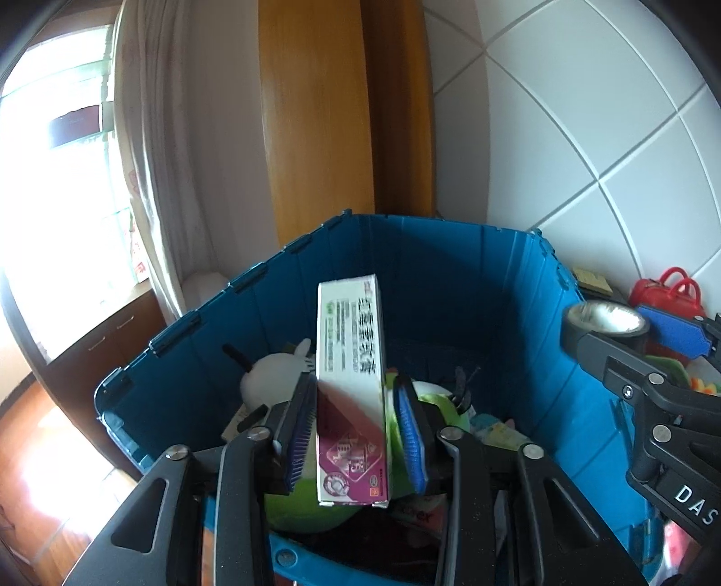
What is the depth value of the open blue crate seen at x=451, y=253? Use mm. 538
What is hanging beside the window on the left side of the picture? It's a light-colored curtain.
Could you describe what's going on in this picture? A black two-fingered gripper is holding a slim white and magenta carton with Chinese writing over an open blue bin that has soft toys and other odds and ends inside. Around it is a room with a bright curtained window on the left, a wooden cabinet behind, and a white wall with diagonal lines on the right.
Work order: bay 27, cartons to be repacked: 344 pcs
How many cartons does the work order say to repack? 344 pcs
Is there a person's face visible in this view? No, there's no face to be seen.
